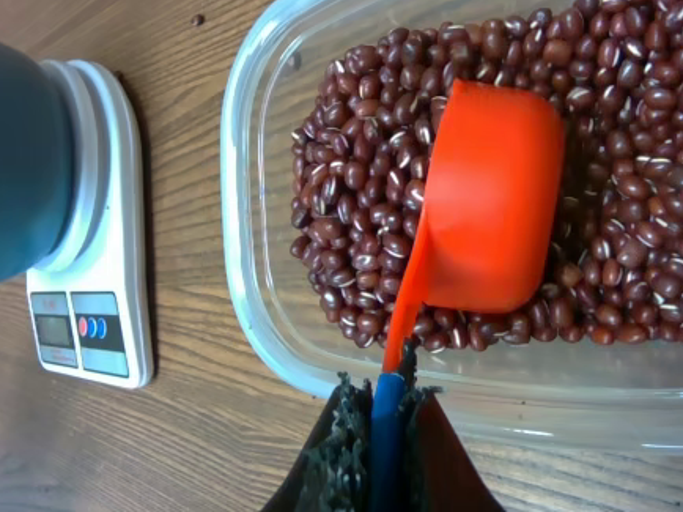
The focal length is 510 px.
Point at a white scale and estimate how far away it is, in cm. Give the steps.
Location: (85, 282)
Edge pixels: (75, 61), (93, 381)
Apparent span = sqrt((93 - 75)^2 + (381 - 61)^2) = 321 px
Actual span ≈ 21.2 cm
Depth = focal length * actual span / apparent span = 510 * 21.2 / 321 = 33.7 cm
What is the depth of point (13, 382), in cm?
47.5
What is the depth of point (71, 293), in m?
0.350
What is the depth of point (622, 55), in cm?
12.6
